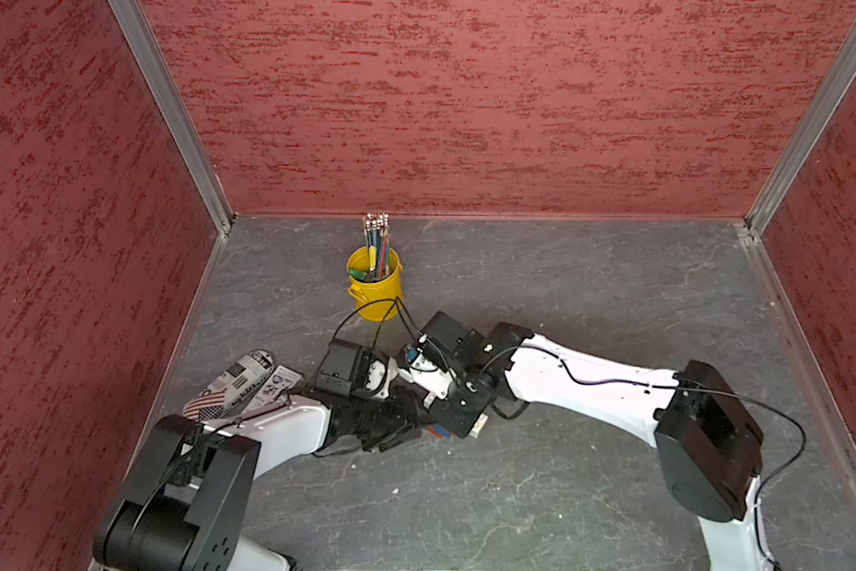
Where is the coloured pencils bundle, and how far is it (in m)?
(378, 236), 0.977 m
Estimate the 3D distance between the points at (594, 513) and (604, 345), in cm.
30.7
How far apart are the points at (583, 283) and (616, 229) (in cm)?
17.7
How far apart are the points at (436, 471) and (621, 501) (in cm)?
29.1
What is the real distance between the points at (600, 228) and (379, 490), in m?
0.71
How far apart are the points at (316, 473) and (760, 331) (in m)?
0.84
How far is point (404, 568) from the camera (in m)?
0.79
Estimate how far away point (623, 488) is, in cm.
86.8
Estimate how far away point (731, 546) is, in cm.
58.1
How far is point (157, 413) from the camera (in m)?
1.00
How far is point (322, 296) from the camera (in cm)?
110.4
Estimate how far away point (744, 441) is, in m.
0.53
